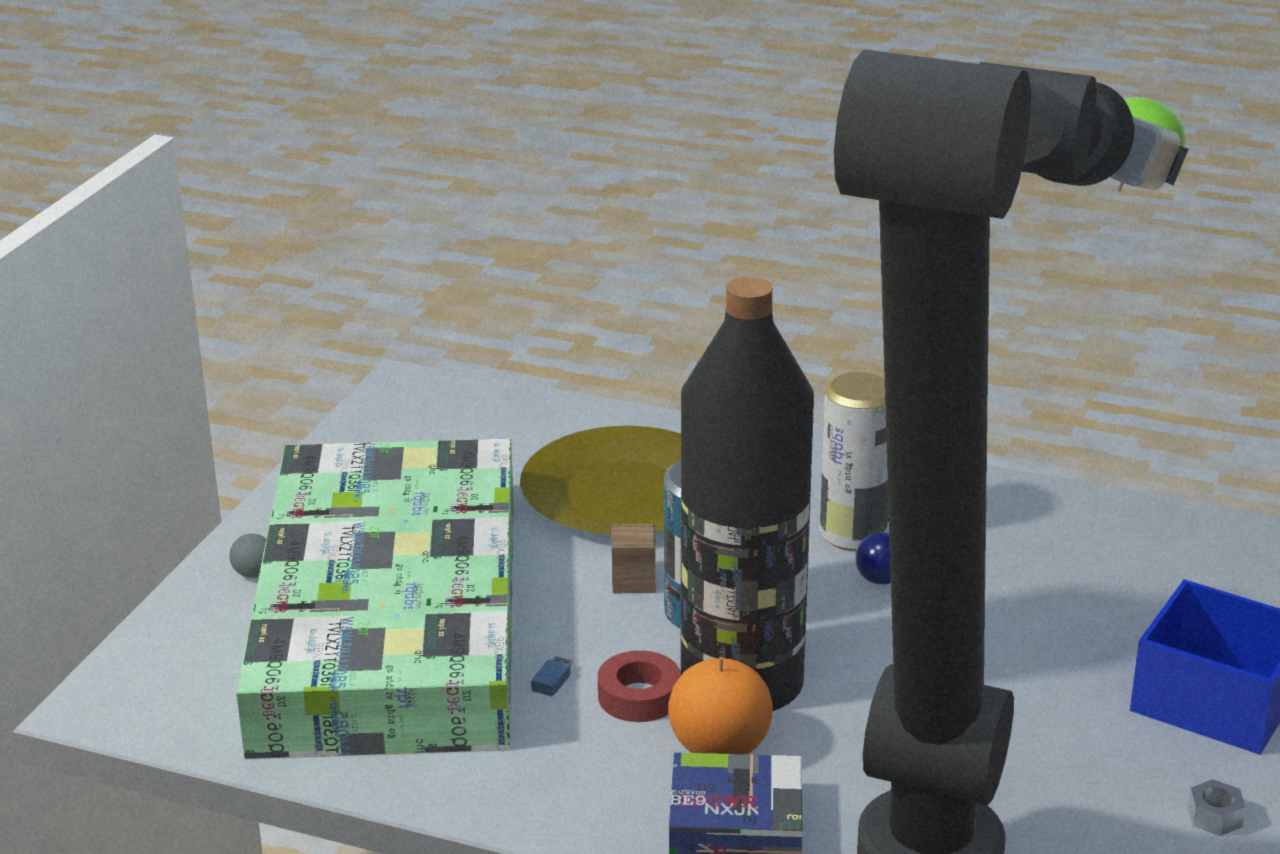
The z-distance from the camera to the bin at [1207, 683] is 1.47 m.
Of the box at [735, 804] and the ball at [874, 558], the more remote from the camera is the ball.
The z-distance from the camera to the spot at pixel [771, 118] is 4.47 m.
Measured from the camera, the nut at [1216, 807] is 1.40 m away.
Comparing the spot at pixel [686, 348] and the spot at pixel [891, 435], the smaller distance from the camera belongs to the spot at pixel [891, 435].
